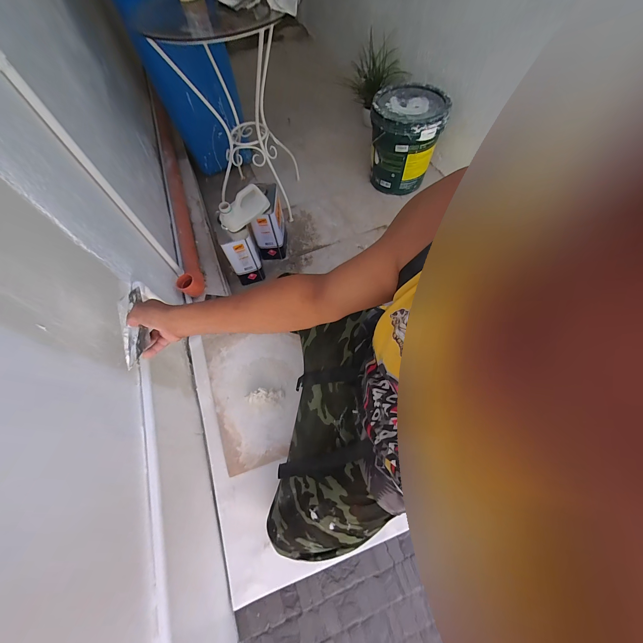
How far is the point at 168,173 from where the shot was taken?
48.27 inches

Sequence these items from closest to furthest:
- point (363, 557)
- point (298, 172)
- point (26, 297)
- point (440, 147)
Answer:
point (26, 297), point (363, 557), point (440, 147), point (298, 172)

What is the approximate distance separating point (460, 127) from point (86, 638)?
165.1 cm

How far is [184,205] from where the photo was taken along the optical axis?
3.871 feet

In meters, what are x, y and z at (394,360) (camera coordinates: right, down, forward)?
(0.087, 0.047, 0.327)

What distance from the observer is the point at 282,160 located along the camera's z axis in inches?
48.84

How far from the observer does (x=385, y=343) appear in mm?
346

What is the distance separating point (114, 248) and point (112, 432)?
0.435 m

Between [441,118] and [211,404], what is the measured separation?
4.293 ft

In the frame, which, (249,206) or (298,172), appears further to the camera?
(298,172)

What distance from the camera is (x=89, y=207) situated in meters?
0.622

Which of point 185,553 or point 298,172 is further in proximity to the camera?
point 298,172

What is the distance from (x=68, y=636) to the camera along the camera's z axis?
0.342 meters

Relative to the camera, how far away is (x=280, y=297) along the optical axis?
17.58 inches

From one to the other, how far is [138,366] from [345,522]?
0.547 m

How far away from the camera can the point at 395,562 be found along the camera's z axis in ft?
2.175

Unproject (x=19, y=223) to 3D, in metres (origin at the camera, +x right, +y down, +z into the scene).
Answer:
(-0.473, -0.153, 0.432)

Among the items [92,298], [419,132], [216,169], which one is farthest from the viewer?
[216,169]

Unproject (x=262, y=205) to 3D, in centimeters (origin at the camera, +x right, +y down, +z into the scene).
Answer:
(-20.5, -40.5, 96.4)

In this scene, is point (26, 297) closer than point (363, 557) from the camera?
Yes

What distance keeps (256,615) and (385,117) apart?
1.577 meters

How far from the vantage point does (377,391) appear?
404mm

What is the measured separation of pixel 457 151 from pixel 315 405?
1286 millimetres
